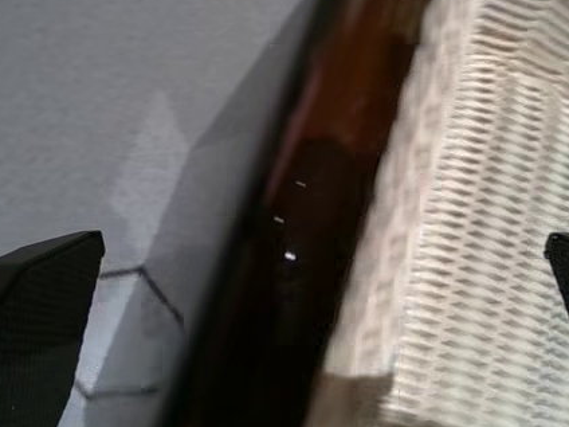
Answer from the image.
Prompt: Quick one: the point at (165, 415) or the point at (325, 10), which is farther out from the camera?
Response: The point at (325, 10)

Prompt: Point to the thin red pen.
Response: This image doesn't seem to have a thin red pen in it.

Prompt: Is distance camera to the point at (340, 137) smaller than 13 centimeters? Reply YES or NO.
Response: NO

Prompt: At which pixel can you see a dark brown rounded bar, and how far away, in cm?
Response: (297, 222), 19.1 centimeters

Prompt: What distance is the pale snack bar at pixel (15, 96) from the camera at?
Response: I can't tell, because I don't see any pale snack bar.

